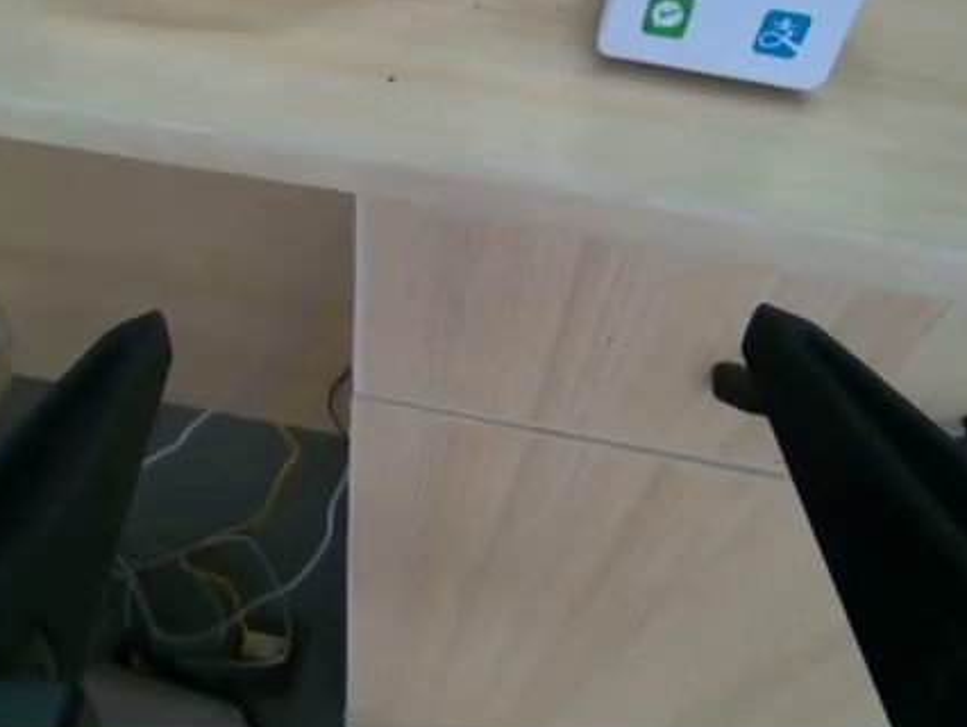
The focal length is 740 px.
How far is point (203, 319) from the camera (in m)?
1.124
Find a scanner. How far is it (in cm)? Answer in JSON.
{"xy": [738, 10], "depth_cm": 29.5}
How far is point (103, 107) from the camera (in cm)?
28.7
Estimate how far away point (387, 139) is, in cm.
28.8
